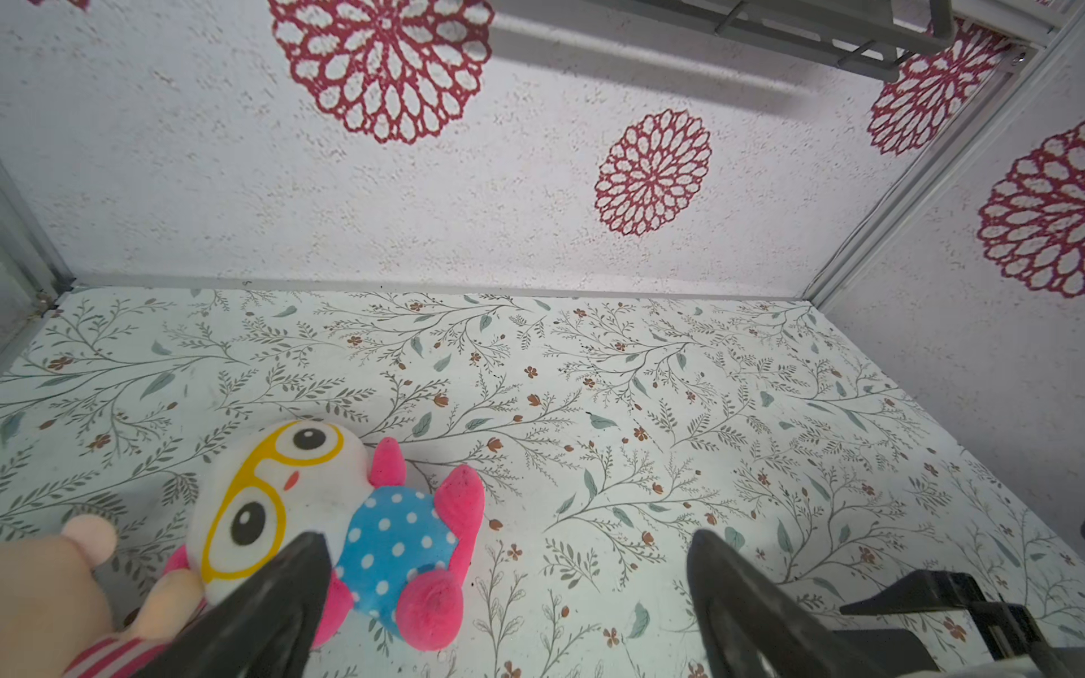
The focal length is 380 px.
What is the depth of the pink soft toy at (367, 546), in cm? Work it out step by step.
Real span: about 17.8 cm
Edges: (201, 486), (463, 582)
Apparent span = sqrt((463 - 201)^2 + (582 - 486)^2) = 279 px
Distance = focal length * real span / apparent span = 380 * 17.8 / 279 = 24.2 cm
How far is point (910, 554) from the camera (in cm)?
38.0
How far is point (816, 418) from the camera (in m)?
0.48
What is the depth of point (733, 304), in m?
0.63
